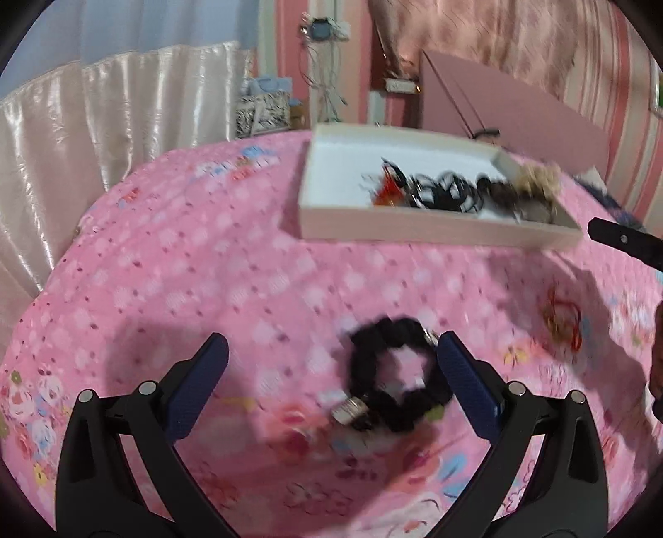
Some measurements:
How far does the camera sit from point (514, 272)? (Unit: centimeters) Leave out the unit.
18.5
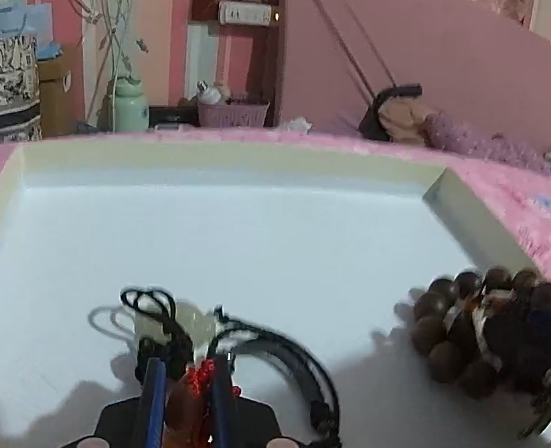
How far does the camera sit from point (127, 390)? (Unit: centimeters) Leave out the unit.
14.7
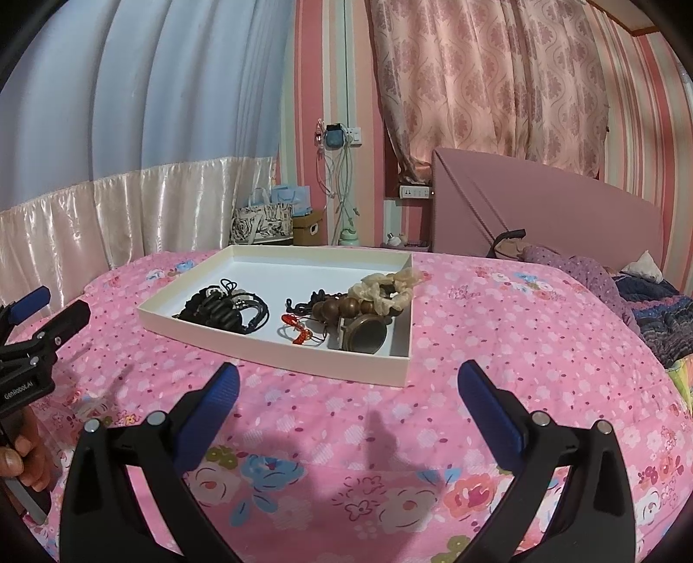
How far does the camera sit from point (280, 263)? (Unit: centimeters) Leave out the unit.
45.2
